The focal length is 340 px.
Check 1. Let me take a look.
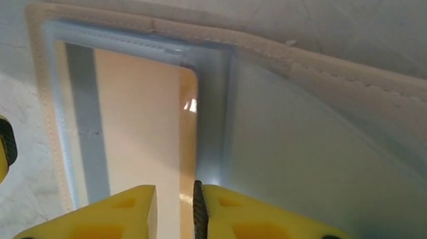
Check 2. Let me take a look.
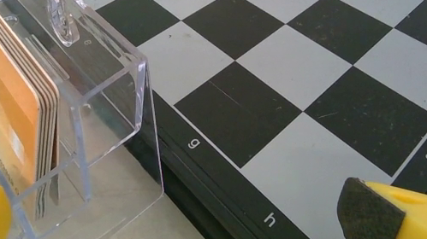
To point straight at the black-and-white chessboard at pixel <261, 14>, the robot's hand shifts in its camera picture up.
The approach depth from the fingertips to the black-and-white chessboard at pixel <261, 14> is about eleven centimetres.
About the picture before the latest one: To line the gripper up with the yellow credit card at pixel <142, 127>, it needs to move one centimetre to the left.
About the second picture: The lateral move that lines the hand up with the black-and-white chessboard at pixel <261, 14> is five centimetres to the right.
